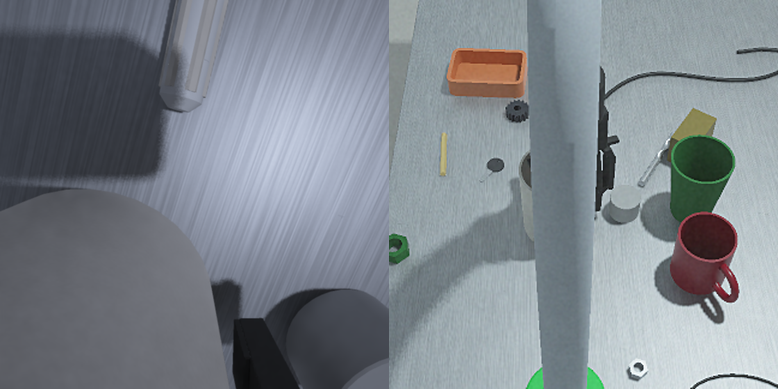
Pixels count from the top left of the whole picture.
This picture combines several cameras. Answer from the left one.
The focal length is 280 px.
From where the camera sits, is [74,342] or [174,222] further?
[174,222]

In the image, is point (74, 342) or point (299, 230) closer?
point (74, 342)

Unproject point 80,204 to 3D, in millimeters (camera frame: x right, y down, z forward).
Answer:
(-30, 3, 74)

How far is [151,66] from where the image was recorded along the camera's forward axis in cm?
8.5

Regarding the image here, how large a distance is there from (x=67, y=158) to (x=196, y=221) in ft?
0.152

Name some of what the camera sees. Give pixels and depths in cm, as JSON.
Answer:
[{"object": "cylinder", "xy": [340, 342], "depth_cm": 8.3}]

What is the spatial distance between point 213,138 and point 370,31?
57mm

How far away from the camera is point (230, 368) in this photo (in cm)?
10.8

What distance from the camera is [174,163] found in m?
0.091

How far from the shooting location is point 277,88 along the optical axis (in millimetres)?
88

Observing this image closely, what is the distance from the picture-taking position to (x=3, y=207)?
9.2 cm

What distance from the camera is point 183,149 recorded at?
0.091 meters

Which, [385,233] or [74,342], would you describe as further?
[385,233]

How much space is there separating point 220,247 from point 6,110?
0.081 metres

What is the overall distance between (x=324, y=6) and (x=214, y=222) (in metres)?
0.073

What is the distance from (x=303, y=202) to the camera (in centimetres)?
9.6

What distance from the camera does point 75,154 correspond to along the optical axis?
0.294ft

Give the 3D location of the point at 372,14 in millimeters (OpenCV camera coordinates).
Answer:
(53, -54, 84)
